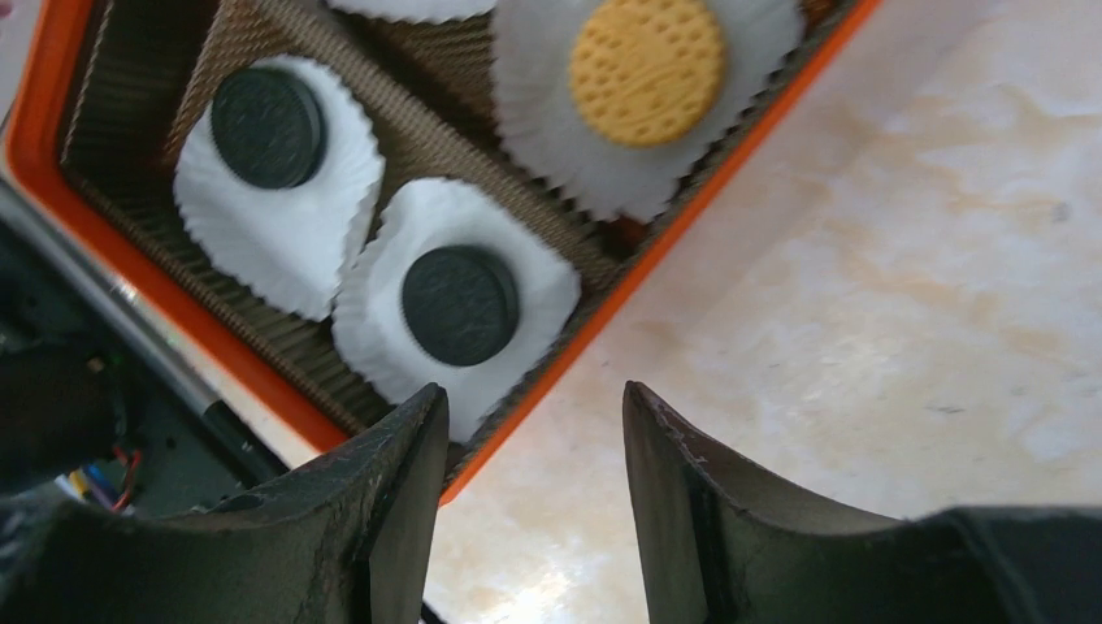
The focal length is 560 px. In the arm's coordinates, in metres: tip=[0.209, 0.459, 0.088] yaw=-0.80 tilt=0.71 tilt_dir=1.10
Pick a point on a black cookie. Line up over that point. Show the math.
Black cookie: at (460, 299)
Where the gripper would land: (549, 378)
Gap right in the picture ~ -0.045 m
Gap up in the picture ~ 0.014 m
Picture right, in the arm's axes = (cos(yaw), sin(yaw)) = (cos(-0.80), sin(-0.80)) = (0.697, -0.717)
Picture up, in the arm's axes = (-sin(yaw), cos(yaw)) = (0.717, 0.697)
Move = gap right * picture right + gap up * picture up = -0.045 * (0.697, -0.717) + 0.014 * (0.717, 0.697) = (-0.021, 0.042) m
New position = tip + move = (0.209, 0.459) + (-0.021, 0.042) = (0.188, 0.501) m
Distance to move = sqrt((-0.021)**2 + 0.042**2) = 0.047 m
Lined up already (within 0.02 m)? 0.047 >= 0.02, so no
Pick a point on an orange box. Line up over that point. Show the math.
Orange box: at (59, 46)
Where the gripper would land: (549, 378)
Gap right in the picture ~ -0.170 m
Gap up in the picture ~ 0.100 m
Picture right, in the arm's axes = (cos(yaw), sin(yaw)) = (cos(-0.80), sin(-0.80)) = (0.697, -0.717)
Picture up, in the arm's axes = (-sin(yaw), cos(yaw)) = (0.717, 0.697)
Move = gap right * picture right + gap up * picture up = -0.170 * (0.697, -0.717) + 0.100 * (0.717, 0.697) = (-0.047, 0.192) m
New position = tip + move = (0.209, 0.459) + (-0.047, 0.192) = (0.162, 0.651) m
Distance to move = sqrt((-0.047)**2 + 0.192**2) = 0.198 m
Lined up already (within 0.02 m)? 0.198 >= 0.02, so no
